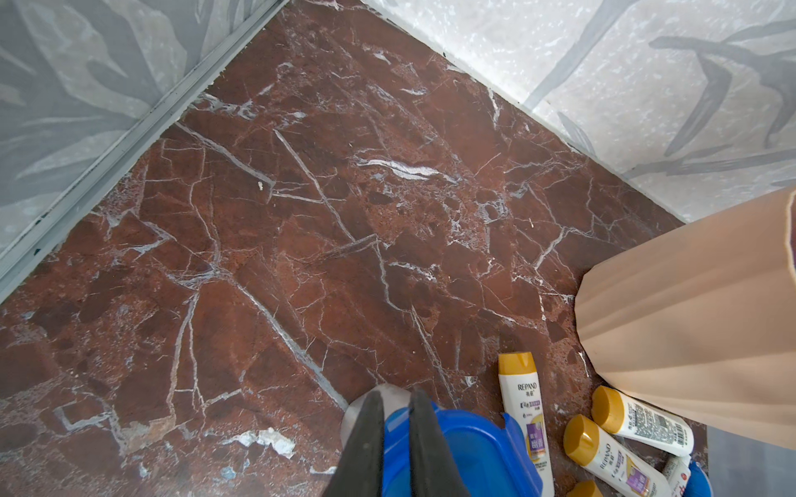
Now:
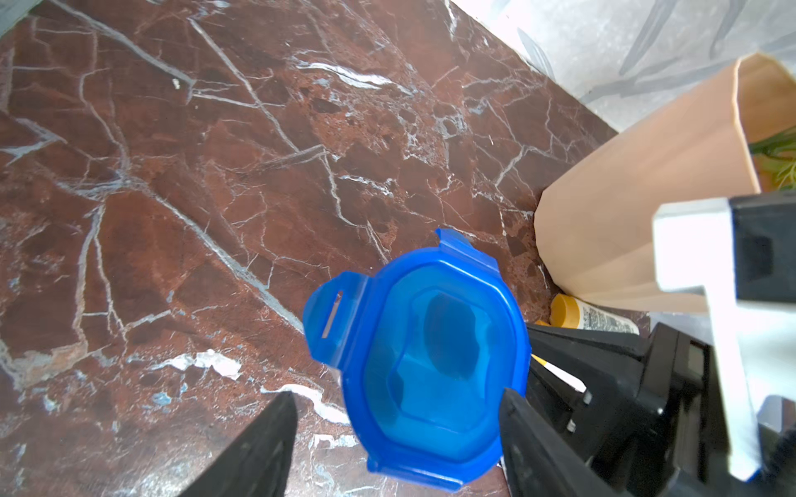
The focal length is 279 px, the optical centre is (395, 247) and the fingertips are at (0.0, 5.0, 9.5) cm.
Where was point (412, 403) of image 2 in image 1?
out of view
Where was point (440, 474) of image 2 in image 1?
out of view
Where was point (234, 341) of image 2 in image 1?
[291, 421]
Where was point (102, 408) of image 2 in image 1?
[182, 478]
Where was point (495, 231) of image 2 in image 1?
[534, 315]
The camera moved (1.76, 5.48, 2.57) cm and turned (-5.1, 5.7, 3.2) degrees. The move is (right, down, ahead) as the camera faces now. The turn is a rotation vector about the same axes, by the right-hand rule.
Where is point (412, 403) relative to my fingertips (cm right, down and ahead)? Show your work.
Same point in image 1: out of view, so can't triangulate
Estimated depth ≈ 11.2 cm
Right of the camera ≈ 0.7 cm
Down from the camera ≈ 5.9 cm
From the fingertips = (right, down, depth) - fingertips = (0.7, 5.9, 11.2) - (0.0, 5.0, 9.5) = (0.7, 0.9, 1.7) cm
Between the fingers? maybe
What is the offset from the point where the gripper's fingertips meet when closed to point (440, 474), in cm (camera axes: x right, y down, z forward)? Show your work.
Same point in image 1: out of view, so can't triangulate
Estimated depth ≈ 10.1 cm
Right of the camera ≈ 1.6 cm
Down from the camera ≈ 7.7 cm
From the fingertips = (right, down, depth) - fingertips = (1.6, 7.7, 10.1) - (0.0, 5.0, 9.5) = (1.6, 2.7, 0.6) cm
Between the fingers? no
